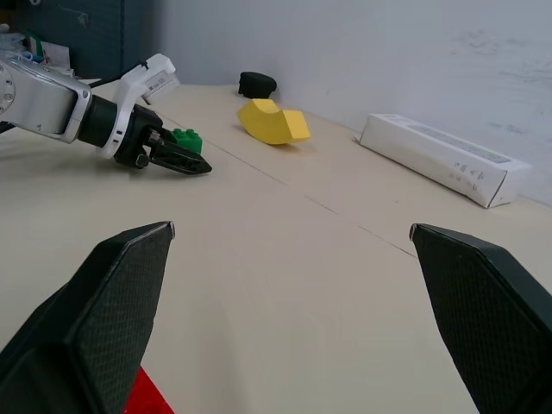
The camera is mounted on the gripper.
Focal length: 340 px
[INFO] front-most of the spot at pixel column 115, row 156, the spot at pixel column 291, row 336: The spot at pixel column 291, row 336
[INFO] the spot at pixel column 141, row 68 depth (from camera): 33 cm
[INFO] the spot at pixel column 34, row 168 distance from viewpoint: 33 cm
